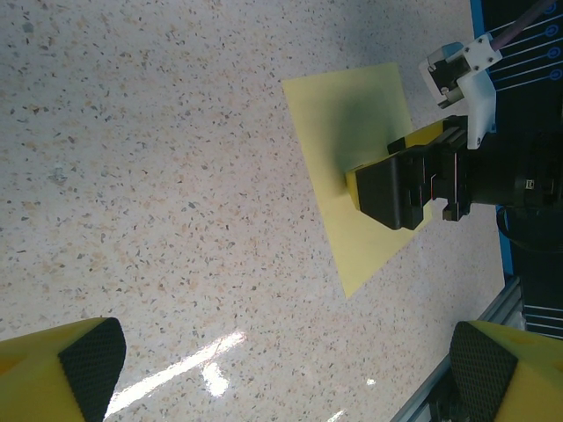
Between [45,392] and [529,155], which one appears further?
[529,155]

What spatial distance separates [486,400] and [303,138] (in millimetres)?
234

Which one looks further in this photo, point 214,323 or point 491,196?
point 491,196

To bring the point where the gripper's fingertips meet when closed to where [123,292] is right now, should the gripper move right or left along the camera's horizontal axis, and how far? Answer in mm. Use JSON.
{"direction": "left", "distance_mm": 87}

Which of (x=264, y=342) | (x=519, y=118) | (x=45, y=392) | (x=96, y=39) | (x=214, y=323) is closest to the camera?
(x=45, y=392)

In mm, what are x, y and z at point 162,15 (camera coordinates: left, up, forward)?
(73, 119, 207)

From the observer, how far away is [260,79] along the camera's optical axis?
0.257 metres

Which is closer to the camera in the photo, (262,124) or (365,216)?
(262,124)

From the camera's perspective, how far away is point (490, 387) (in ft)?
0.248

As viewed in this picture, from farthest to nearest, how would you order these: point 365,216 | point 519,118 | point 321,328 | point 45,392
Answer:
1. point 519,118
2. point 365,216
3. point 321,328
4. point 45,392

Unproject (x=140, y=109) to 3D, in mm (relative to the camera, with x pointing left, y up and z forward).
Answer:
(81, 58, 196)

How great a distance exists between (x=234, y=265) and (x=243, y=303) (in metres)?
0.028

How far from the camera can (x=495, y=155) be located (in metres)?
0.247

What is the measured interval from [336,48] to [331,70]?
0.025 meters

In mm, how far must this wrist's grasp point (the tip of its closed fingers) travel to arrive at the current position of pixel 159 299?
128

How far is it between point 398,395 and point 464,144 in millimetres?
269

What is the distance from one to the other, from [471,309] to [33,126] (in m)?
0.568

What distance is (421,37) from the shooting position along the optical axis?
44.4 centimetres

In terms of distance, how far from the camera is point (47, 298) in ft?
0.529

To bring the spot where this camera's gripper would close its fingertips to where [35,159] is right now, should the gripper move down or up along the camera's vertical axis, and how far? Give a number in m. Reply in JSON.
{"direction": "up", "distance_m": 0.059}

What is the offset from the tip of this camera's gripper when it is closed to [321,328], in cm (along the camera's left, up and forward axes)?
(-3.2, -6.5, 19.4)

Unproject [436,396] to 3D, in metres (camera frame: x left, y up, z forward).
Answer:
(-0.188, -0.225, 0.411)

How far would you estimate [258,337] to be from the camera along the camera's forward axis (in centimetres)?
24.3

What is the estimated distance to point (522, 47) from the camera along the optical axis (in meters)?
0.603

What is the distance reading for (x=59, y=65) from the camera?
170 mm

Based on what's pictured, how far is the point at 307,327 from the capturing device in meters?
0.276

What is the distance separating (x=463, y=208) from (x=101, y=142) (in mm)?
254
